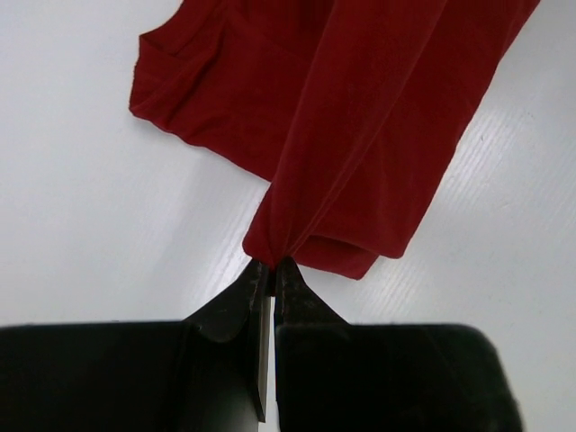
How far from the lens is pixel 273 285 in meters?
0.11

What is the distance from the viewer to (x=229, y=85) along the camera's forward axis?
27.8 centimetres

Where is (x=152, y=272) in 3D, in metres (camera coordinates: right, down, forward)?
(-0.116, 0.043, 0.294)

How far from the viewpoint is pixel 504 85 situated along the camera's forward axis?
10.64 inches

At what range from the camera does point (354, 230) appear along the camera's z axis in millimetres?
263

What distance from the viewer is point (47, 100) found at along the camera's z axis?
0.28 m

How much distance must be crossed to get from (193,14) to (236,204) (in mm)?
151

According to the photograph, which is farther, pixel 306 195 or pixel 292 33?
pixel 292 33

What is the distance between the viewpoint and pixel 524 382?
29.2 cm

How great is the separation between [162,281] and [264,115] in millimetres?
160

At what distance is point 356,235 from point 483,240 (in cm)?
10.8

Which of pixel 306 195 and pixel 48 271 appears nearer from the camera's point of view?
pixel 306 195

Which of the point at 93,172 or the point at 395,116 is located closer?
the point at 395,116

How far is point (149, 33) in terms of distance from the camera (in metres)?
0.28

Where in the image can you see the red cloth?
(360, 126)

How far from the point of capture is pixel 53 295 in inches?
11.79

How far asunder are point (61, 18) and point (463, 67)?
0.32m

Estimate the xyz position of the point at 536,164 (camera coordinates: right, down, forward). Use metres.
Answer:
(0.194, -0.045, 0.275)
